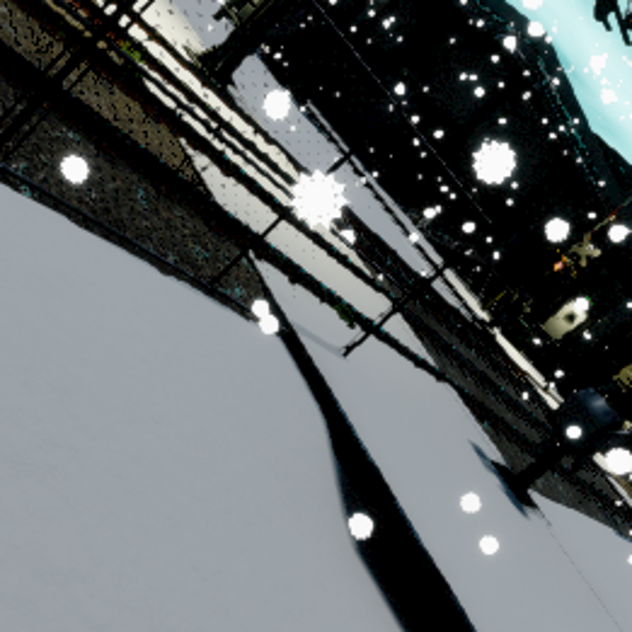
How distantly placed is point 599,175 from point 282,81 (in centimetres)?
2142

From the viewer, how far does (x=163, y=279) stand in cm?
584

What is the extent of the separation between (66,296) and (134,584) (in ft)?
5.55

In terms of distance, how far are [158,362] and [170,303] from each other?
2.75ft

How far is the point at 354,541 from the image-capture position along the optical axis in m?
6.05

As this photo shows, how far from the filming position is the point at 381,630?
5.29 meters

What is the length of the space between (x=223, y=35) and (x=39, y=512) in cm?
2975

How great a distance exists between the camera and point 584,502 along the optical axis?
1715cm

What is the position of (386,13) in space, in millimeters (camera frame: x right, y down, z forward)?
(4137, -17287, 45238)

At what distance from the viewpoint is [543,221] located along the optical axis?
4906cm

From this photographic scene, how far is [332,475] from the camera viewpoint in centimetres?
627

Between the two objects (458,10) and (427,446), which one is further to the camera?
(458,10)

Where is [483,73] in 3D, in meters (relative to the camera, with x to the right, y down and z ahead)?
(8.62, -12.26, 39.87)

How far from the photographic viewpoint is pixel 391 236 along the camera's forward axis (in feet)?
88.6

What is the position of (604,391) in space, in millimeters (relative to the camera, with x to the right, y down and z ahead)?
(3860, 1026, 10174)

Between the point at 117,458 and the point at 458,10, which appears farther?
the point at 458,10

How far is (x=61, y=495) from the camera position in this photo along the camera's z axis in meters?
3.46

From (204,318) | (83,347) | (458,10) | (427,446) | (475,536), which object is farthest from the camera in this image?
(458,10)

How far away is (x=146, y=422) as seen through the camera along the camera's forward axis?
4256mm

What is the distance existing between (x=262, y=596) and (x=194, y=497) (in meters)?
0.68

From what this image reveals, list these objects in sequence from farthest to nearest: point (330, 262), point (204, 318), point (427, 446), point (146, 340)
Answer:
point (330, 262), point (427, 446), point (204, 318), point (146, 340)

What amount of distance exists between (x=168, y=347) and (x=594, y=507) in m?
15.6
